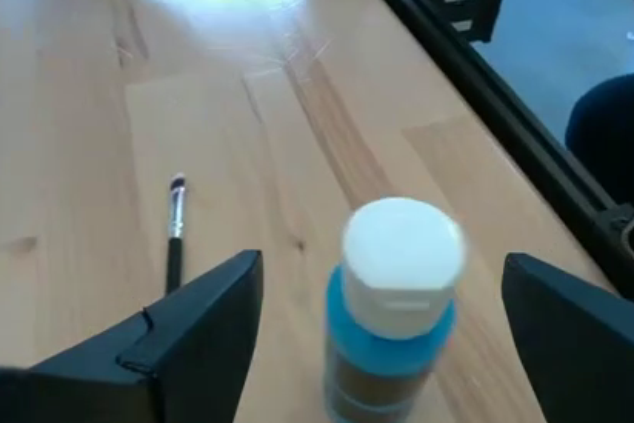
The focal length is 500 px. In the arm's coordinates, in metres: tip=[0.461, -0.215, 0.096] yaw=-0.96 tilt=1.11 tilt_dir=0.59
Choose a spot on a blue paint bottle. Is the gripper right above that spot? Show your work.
Blue paint bottle: pixel (393, 314)
Where the gripper would land: (381, 273)
Gap right in the picture ≈ 0.002 m
Gap up in the picture ≈ -0.009 m
Picture right, in the arm's axes = (cos(yaw), sin(yaw)) = (cos(-0.96), sin(-0.96)) = (0.574, -0.819)
Picture up, in the arm's axes = (-sin(yaw), cos(yaw)) = (0.819, 0.574)
Move = gap right × picture right + gap up × picture up = 0.002 × (0.574, -0.819) + (-0.009) × (0.819, 0.574) = (-0.006, -0.007) m
Target = tip + move = (0.461, -0.215) + (-0.006, -0.007) = (0.455, -0.222) m
Length of the move = √((-0.006)² + (-0.007)²) = 0.009 m
Lined up (within 0.02 m)? 0.009 < 0.02, so yes
